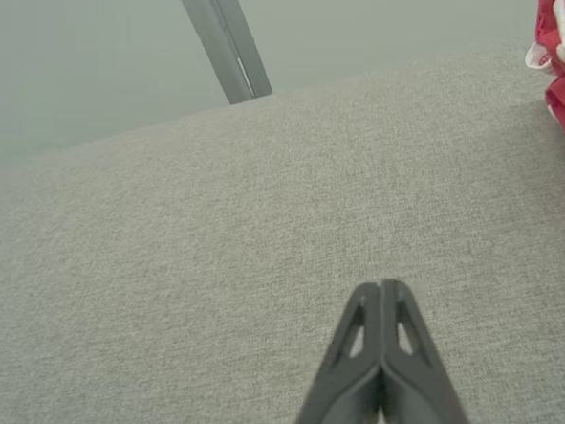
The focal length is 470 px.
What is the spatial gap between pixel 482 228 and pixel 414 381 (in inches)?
6.03

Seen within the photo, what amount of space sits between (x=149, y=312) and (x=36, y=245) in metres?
0.133

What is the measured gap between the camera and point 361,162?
278mm

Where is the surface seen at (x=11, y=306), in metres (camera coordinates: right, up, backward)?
(-0.148, -0.053, -0.283)

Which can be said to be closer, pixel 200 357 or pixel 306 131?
pixel 200 357

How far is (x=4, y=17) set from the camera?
0.759 metres

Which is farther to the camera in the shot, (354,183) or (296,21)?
(296,21)

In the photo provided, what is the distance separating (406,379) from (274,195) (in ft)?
0.702

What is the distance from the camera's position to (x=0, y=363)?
25.0 cm

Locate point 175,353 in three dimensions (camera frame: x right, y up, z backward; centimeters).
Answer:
(-4.6, -6.2, -21.2)

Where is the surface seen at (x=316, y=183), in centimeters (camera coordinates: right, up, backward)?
(2.1, 1.6, -27.6)

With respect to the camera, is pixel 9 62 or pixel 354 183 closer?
pixel 354 183

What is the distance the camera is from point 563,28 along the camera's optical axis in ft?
0.588

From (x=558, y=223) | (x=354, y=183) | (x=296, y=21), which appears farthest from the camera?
(x=296, y=21)

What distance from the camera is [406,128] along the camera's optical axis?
294 mm

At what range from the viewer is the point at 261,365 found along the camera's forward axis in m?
0.191

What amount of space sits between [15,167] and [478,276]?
18.36 inches

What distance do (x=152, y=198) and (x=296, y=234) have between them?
0.122 meters

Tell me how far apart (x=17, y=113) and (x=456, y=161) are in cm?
79.4

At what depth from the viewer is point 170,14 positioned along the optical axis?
0.731 m

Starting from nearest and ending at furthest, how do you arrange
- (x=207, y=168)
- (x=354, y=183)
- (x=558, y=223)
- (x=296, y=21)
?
(x=558, y=223)
(x=354, y=183)
(x=207, y=168)
(x=296, y=21)

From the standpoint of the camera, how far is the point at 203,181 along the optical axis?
1.059 ft

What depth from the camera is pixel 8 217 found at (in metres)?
0.386
